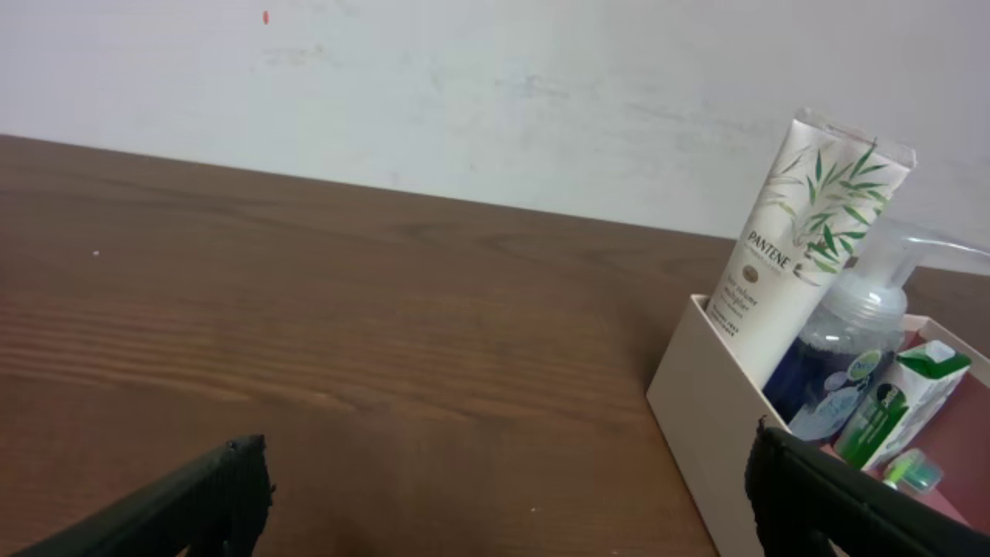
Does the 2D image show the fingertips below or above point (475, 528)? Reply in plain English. The fingertips appear above point (475, 528) in the 2D image.
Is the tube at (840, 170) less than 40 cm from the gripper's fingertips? Yes
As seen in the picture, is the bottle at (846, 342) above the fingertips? Yes.
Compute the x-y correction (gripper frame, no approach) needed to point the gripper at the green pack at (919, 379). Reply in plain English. Move the gripper 25.3 cm right and 11.3 cm down.
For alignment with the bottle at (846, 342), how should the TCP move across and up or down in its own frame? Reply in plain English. The in-plane displacement from the gripper axis to the bottle at (846, 342) amounts to 20.4 cm right and 9.0 cm down.
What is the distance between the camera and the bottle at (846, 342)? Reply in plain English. Close to 29.3 cm.
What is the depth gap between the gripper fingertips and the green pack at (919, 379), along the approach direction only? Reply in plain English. I'd say 17.2 cm.
